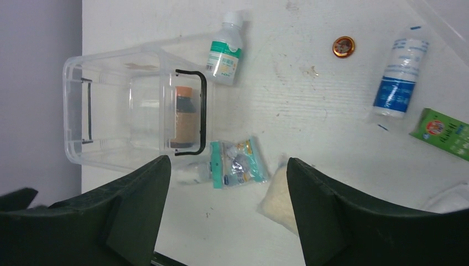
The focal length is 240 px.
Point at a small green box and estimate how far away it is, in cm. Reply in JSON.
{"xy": [440, 130], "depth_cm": 24.9}
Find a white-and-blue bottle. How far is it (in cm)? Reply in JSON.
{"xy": [411, 44], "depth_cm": 24.8}
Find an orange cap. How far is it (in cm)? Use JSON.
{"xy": [183, 91], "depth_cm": 39.6}
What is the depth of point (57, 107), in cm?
55.7
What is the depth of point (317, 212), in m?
0.10
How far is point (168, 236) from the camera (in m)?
0.46
